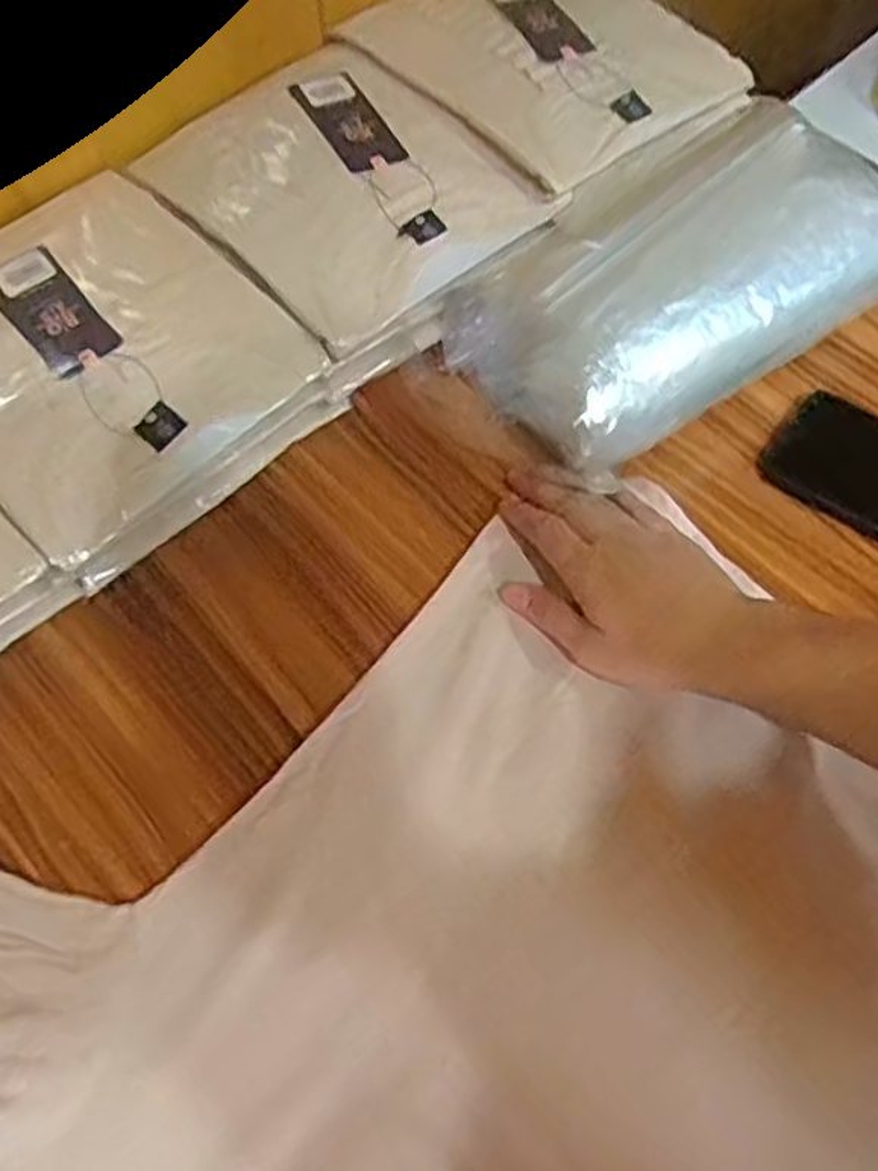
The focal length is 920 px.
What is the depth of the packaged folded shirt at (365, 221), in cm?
65.3
